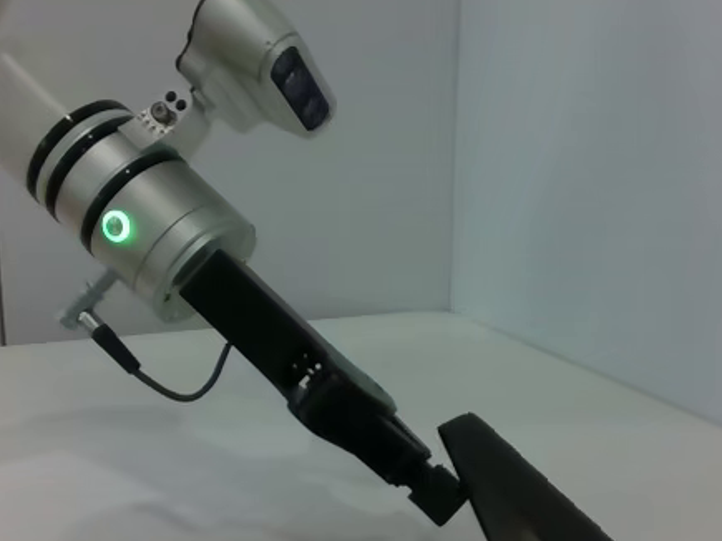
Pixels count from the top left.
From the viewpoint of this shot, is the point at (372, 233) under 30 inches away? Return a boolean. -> false
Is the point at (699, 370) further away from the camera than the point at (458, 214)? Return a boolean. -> false
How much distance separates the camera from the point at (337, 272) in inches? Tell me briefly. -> Estimated at 37.2 inches.
